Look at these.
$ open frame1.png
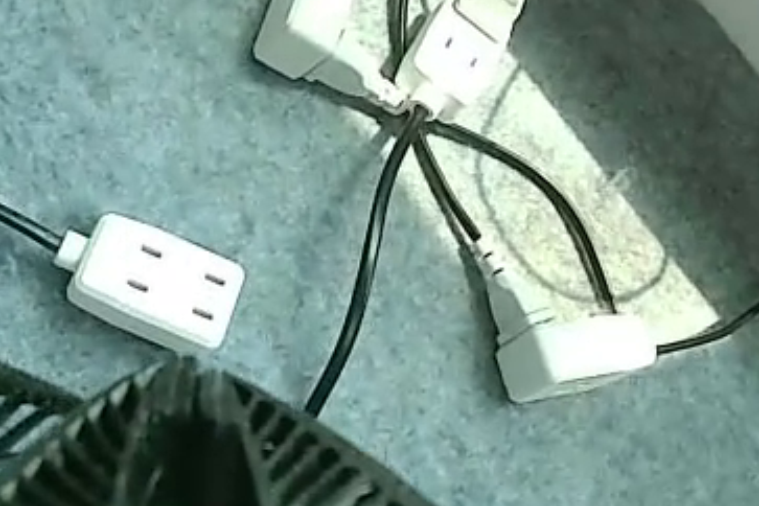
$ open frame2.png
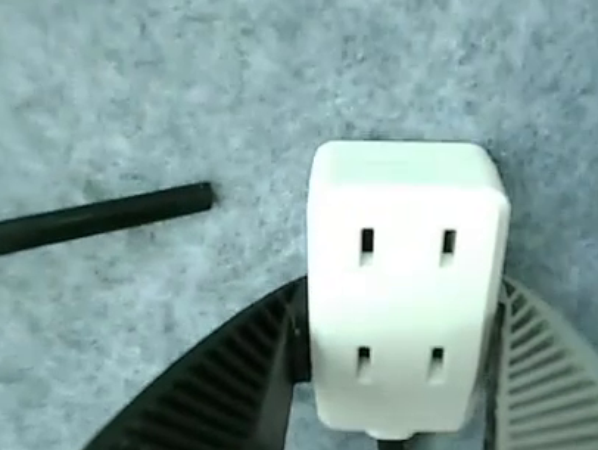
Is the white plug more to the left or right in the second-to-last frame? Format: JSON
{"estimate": "left"}
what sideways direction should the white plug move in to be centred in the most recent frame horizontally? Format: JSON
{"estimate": "left"}
